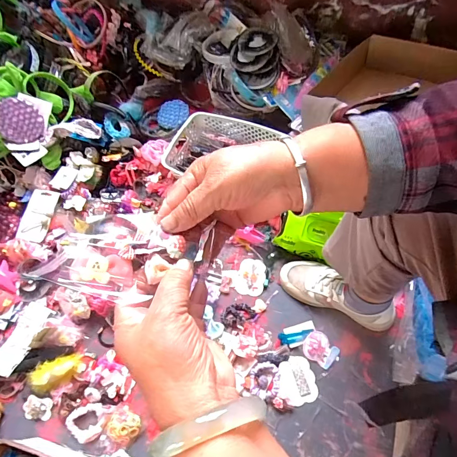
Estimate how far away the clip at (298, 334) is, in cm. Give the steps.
Opposite edges: (278, 339), (315, 327)
Actual size ≈ 8.0 cm
Apparent size = √((315 - 278)² + (339 - 327)²) = 39 px
Focal length ≈ 340 px
Distance from the camera = focal length × actual size / apparent size = 340 × 8.0 / 39 = 69.7 cm
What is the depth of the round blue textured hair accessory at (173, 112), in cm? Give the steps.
Opposite edges: (157, 114), (189, 114)
Actual size ≈ 9.7 cm
Apparent size = 189 - 157 = 32 px
Distance from the camera = focal length × actual size / apparent size = 340 × 9.7 / 32 = 103.1 cm
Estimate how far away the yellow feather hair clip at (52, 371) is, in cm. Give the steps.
Opposite edges: (28, 384), (83, 355)
Actual size ≈ 12.4 cm
Apparent size = √((83 - 28)² + (384 - 355)²) = 62 px
Distance from the camera = focal length × actual size / apparent size = 340 × 12.4 / 62 = 68.0 cm
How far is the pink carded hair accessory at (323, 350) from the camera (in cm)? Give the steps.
Opposite edges: (306, 336), (333, 362)
Actual size ≈ 7.6 cm
Apparent size = √((333 - 306)² + (362 - 336)²) = 37 px
Distance from the camera = focal length × actual size / apparent size = 340 × 7.6 / 37 = 69.8 cm
